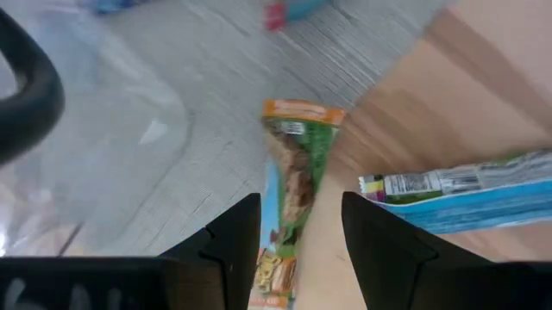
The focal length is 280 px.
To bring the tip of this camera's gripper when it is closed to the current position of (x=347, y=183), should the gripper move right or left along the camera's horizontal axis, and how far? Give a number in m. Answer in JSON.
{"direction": "right", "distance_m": 0.030}

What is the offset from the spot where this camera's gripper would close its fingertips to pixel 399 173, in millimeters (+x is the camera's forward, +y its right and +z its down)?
(45, 57, -11)

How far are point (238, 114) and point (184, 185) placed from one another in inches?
2.53

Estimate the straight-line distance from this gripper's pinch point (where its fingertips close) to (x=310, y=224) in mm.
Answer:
69

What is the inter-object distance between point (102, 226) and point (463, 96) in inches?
10.24

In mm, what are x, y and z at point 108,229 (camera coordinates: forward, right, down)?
(218, -134, 56)

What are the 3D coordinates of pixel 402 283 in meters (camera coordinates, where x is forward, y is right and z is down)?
(0.064, 0.029, 0.029)

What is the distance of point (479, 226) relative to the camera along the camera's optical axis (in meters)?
0.142

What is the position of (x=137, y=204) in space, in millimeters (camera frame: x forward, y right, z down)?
(206, -104, 34)

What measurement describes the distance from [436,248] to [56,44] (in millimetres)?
254

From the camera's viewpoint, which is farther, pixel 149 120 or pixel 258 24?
pixel 149 120

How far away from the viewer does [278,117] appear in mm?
143

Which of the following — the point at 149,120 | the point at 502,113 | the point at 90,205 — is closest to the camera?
the point at 502,113

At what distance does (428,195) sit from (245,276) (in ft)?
0.335

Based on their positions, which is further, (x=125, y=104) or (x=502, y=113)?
(x=125, y=104)

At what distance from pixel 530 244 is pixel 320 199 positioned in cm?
11.2

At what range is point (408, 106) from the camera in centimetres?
14.6

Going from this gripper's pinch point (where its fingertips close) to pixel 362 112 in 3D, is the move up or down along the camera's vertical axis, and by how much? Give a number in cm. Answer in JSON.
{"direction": "up", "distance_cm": 4.4}

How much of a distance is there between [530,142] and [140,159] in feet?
0.757

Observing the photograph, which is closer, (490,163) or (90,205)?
(490,163)

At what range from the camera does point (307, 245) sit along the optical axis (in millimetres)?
177

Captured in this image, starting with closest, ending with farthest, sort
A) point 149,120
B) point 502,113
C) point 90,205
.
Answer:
point 502,113 → point 149,120 → point 90,205

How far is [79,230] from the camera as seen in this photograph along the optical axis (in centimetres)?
22.6

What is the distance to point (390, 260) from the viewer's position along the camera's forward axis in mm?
69

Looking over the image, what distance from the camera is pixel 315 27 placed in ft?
0.491

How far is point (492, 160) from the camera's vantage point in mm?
142

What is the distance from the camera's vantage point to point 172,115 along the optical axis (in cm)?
18.3
